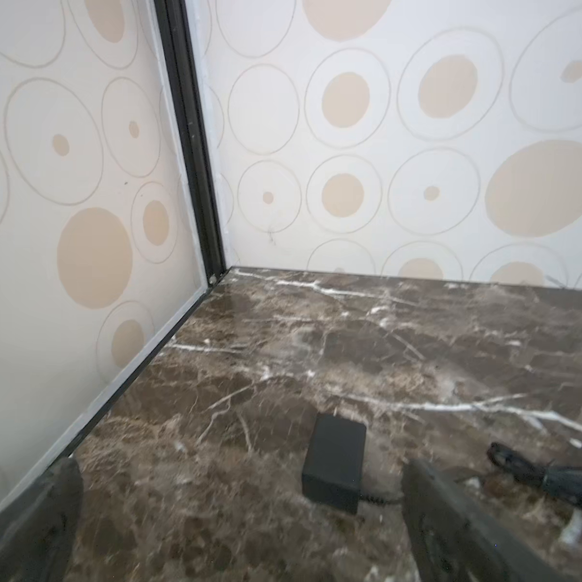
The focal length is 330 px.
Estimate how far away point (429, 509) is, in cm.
8.2
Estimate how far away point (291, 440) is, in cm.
25.5
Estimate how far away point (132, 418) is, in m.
0.29
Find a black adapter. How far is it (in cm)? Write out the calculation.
Position in the image: (332, 467)
Edge pixels: (306, 455), (361, 470)
Apparent size = sqrt((361 - 306)**2 + (470 - 455)**2) = 57 px
Actual size ~ 3.5 cm
Distance = focal length * actual size / apparent size = 330 * 3.5 / 57 = 20.3 cm
